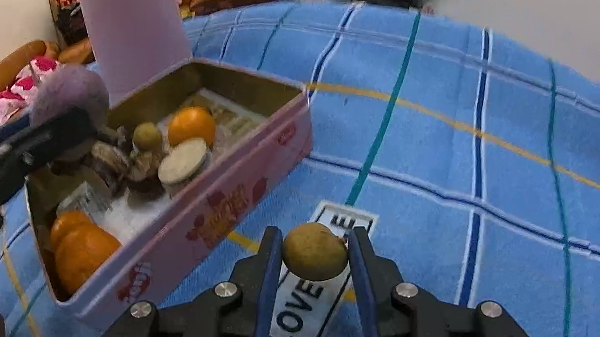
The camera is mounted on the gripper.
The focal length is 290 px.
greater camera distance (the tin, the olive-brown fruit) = tin
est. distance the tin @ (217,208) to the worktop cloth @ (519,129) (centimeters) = 24.4
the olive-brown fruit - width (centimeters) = 2.8
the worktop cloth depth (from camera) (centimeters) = 20.2
